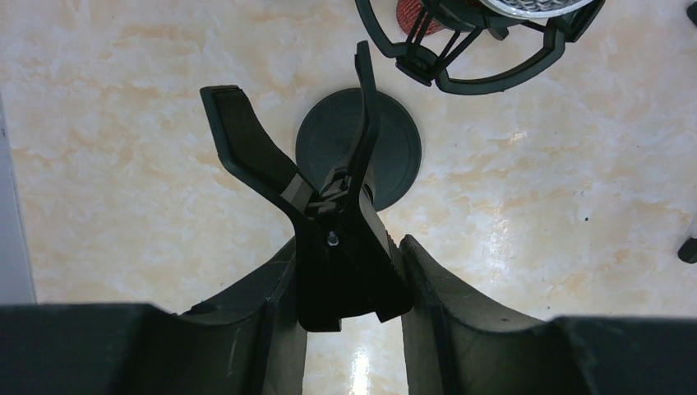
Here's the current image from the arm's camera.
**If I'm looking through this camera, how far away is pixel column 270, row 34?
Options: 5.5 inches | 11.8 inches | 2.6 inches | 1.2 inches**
11.8 inches

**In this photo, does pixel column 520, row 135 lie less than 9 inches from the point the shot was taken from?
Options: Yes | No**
No

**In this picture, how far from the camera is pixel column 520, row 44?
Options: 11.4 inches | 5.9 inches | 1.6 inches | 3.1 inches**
11.4 inches

